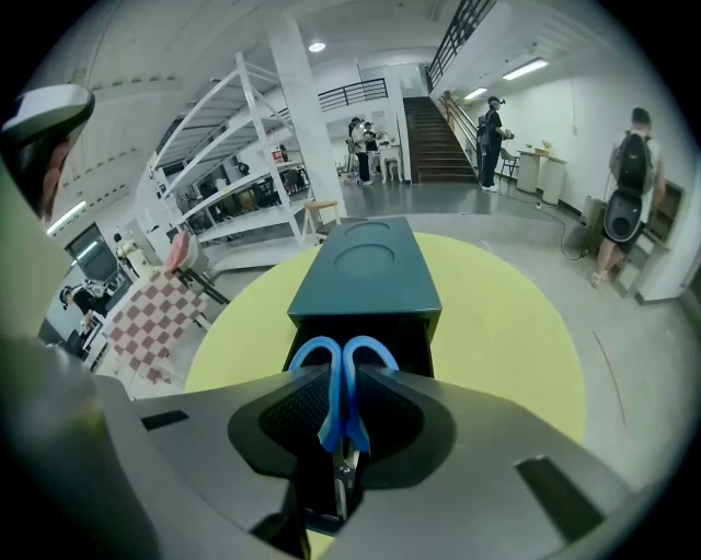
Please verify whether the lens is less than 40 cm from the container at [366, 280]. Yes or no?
yes

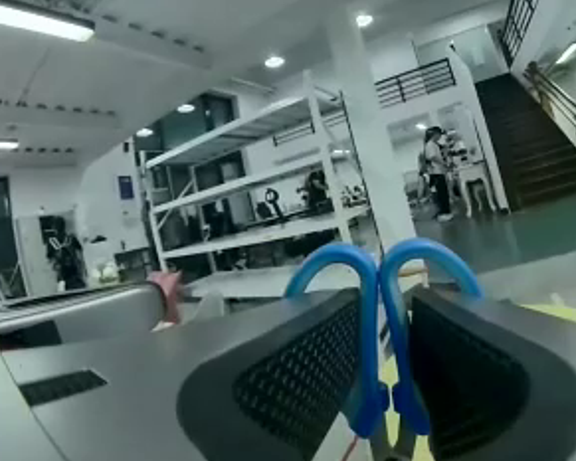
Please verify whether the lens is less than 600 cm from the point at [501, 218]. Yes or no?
yes

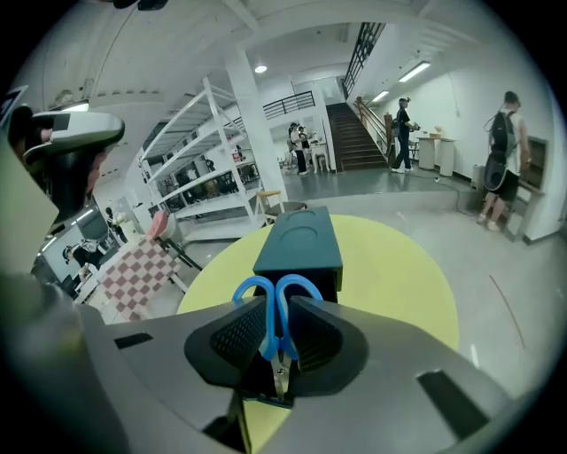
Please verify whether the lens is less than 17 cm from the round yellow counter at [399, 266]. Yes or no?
no

